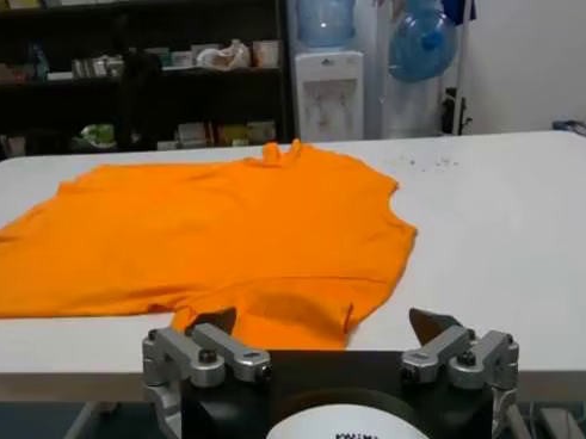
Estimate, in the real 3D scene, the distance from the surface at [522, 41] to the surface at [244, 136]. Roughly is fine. I get 150 centimetres.
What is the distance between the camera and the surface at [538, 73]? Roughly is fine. Around 199 centimetres.
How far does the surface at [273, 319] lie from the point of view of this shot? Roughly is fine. 33 centimetres.
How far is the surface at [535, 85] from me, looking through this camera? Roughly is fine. Looks like 202 centimetres.
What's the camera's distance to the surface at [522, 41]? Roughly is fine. Depth: 193 centimetres.
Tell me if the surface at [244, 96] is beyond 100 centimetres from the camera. Yep
